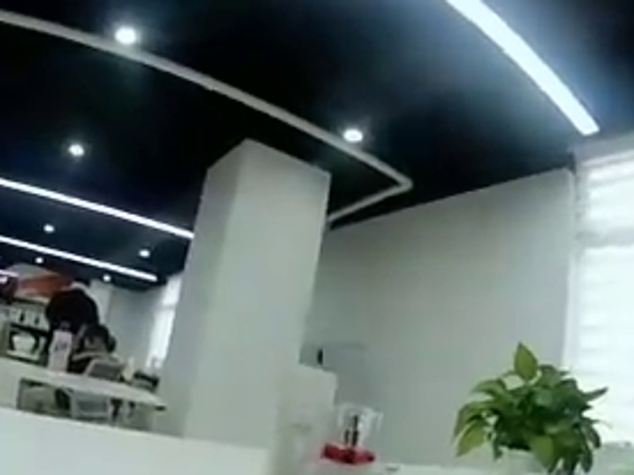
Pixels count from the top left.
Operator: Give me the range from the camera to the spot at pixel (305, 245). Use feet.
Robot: Around 10.8 feet.
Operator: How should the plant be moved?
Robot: Lift it from its base and keep it upright so the leaves aren't crushed.
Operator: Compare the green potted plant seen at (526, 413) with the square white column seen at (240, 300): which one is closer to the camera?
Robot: The green potted plant.
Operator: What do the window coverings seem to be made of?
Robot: Fabric
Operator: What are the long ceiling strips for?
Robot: Lighting the room
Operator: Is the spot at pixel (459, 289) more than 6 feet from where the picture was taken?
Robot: Yes.
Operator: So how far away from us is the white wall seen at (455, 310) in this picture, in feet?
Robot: Around 10.1 feet.
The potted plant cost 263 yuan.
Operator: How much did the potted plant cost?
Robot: 263 yuan
